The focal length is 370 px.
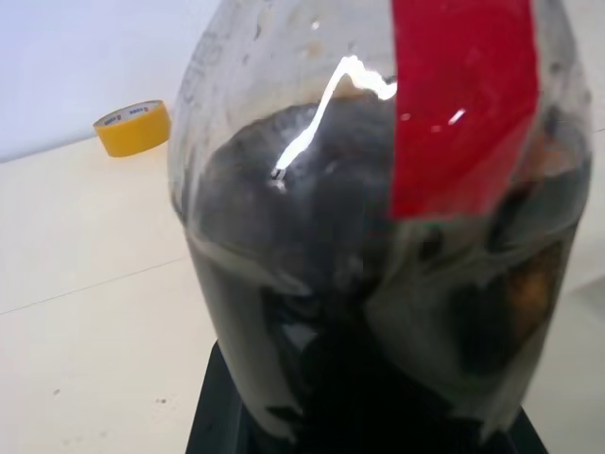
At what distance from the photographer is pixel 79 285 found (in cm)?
26.8

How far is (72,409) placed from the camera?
182 millimetres

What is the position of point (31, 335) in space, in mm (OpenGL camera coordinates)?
(-173, -68, -234)

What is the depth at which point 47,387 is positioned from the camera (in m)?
0.20

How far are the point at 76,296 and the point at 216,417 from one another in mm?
244

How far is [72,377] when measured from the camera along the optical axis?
0.20m

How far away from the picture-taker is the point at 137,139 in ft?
1.56

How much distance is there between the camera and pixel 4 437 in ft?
0.58

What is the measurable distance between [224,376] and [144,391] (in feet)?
0.46

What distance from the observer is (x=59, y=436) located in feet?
0.56

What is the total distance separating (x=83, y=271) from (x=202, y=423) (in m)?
0.27

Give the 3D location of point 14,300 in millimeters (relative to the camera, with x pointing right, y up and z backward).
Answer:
(-213, -53, -271)

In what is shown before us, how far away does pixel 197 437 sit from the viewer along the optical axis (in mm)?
57

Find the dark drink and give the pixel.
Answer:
[358,284]
